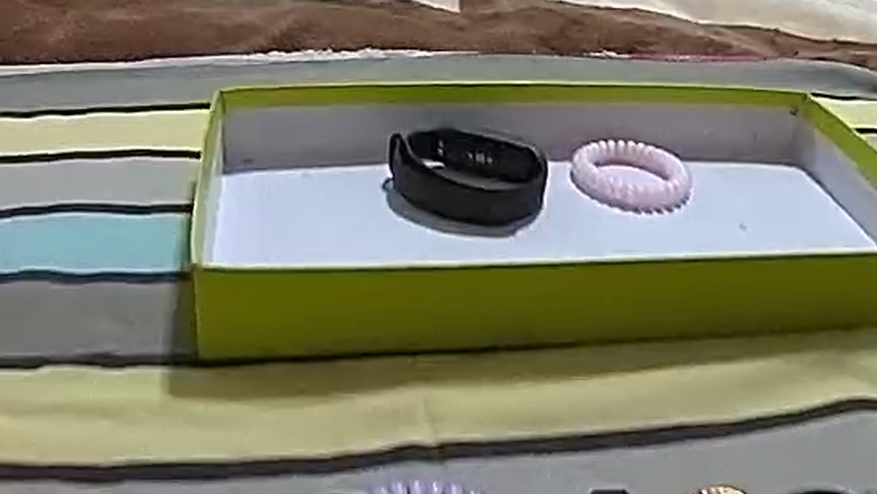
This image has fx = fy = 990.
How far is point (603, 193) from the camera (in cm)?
40.4
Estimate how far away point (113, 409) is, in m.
0.28
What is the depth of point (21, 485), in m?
0.24
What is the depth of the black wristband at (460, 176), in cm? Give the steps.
Actual span: about 6.2 cm
Endpoints: (389, 162), (543, 193)
Span in pixels = sqrt((543 - 389)^2 + (193 - 162)^2) = 157 px
Depth = focal length * actual span / span in pixels = 990 * 6.2 / 157 = 39.1 cm
